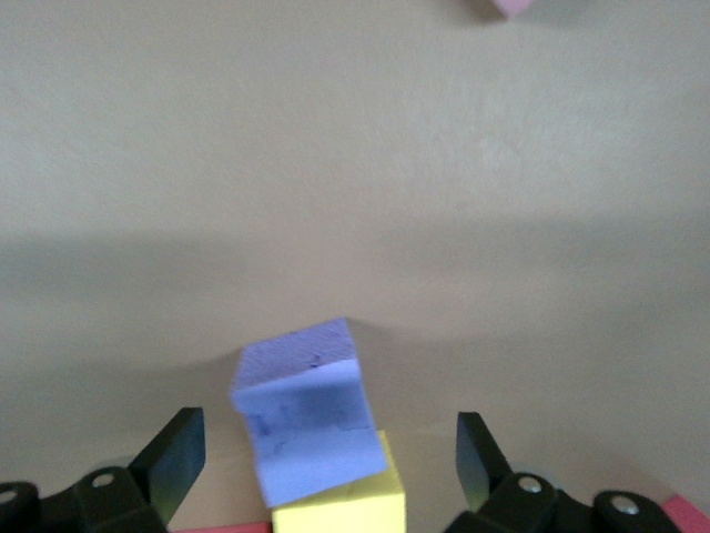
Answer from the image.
gripper-frame in-plane TCP move to the yellow block at (346, 512): 0 inches to the right; 2 inches down
the yellow block at (346, 512) offset from the fingertips along pointing direction: 1 inch
camera depth of the tilted purple block at (302, 413): 7 inches
